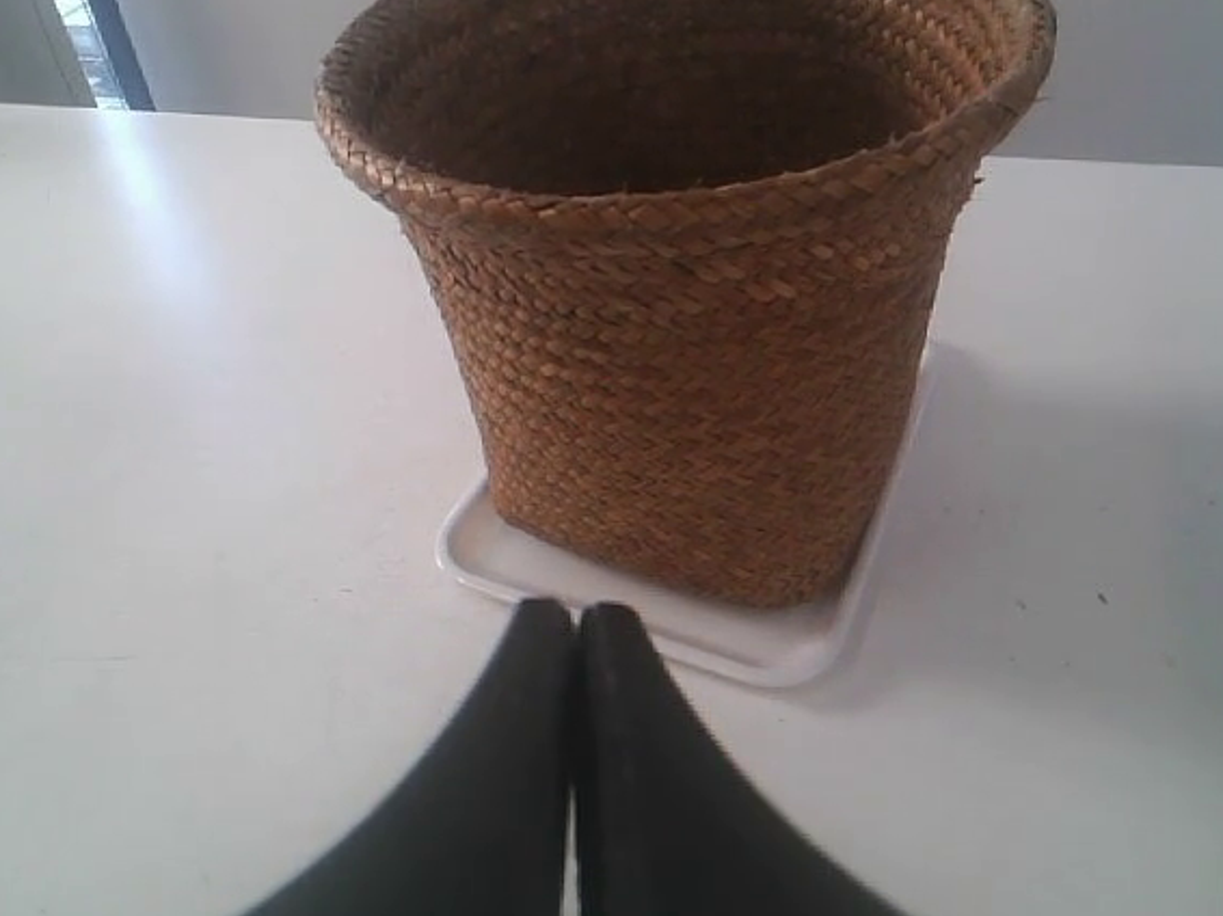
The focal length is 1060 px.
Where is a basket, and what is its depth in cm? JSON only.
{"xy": [670, 154], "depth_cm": 54.2}
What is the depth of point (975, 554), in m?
0.479
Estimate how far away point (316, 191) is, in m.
0.842
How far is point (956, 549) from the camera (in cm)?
48.3
